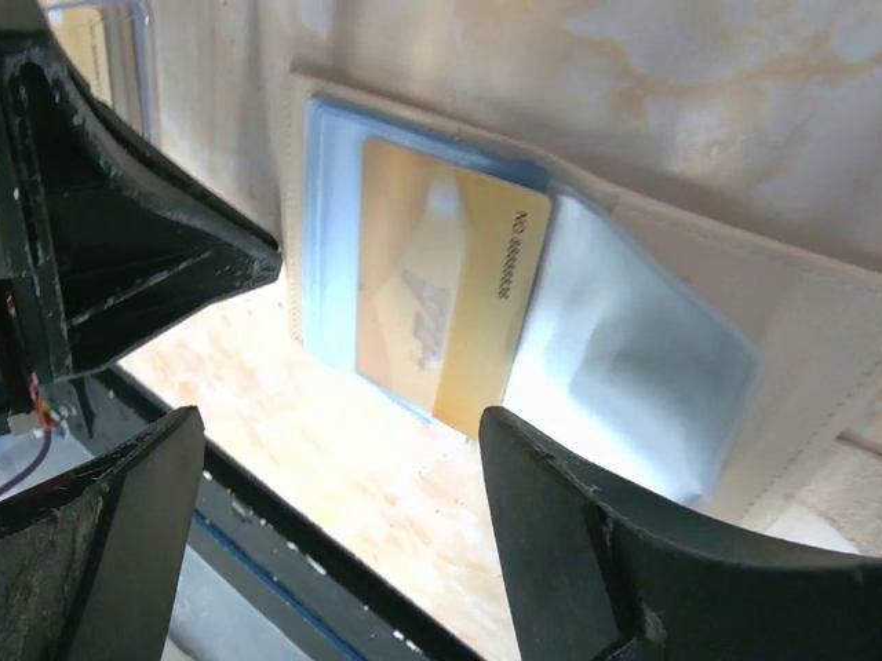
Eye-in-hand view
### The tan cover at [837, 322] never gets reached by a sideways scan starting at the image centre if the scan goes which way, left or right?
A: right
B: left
B

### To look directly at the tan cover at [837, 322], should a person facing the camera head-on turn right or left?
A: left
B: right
A

